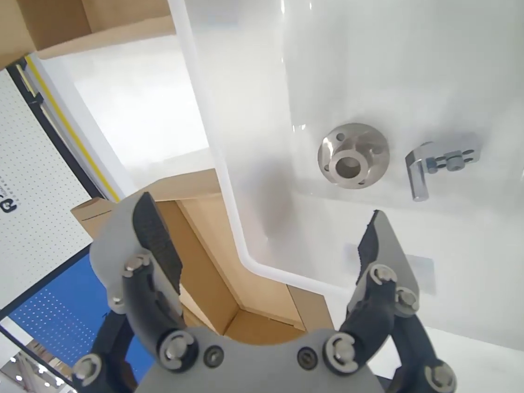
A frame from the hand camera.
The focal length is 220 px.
Which way does the round metal flange travel if it's shoved outward, away from the photo's middle, left or right? Right.
Which direction, right or left, would a camera pan that heads toward the round metal flange? Right.
